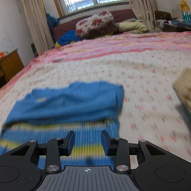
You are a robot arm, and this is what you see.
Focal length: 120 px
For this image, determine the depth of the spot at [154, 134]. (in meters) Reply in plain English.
The depth of the spot at [154, 134] is 0.191 m.
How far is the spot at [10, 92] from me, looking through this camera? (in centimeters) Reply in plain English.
The spot at [10, 92] appears at a camera distance of 56.3 cm.
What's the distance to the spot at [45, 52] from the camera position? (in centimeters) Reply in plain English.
The depth of the spot at [45, 52] is 125.5 cm.
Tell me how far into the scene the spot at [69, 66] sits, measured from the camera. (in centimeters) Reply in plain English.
From the viewpoint of this photo, the spot at [69, 66] is 59.2 cm away.
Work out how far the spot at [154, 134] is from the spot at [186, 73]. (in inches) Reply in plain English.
A straight line from the spot at [154, 134] to the spot at [186, 73] would be 5.4 in long.
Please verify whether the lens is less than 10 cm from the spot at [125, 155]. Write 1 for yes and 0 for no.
1
